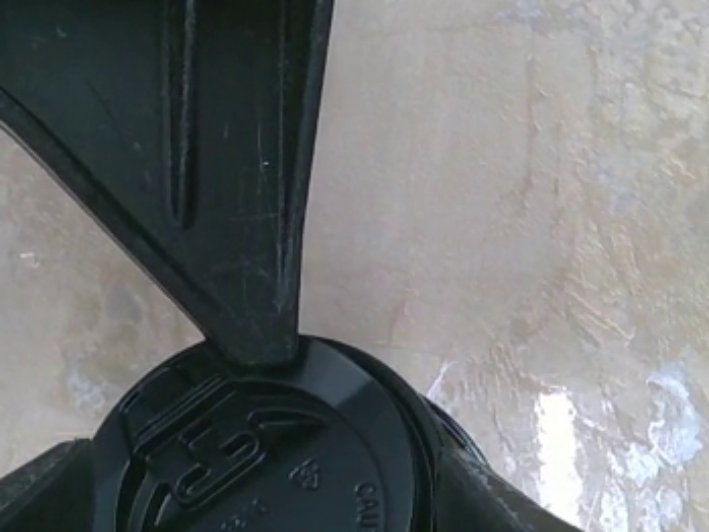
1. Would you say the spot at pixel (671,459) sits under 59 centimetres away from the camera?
Yes
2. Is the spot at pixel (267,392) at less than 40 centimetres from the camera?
Yes
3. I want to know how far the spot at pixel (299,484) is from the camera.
Around 15.9 centimetres
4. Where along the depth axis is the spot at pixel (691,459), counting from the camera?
Around 27.0 centimetres
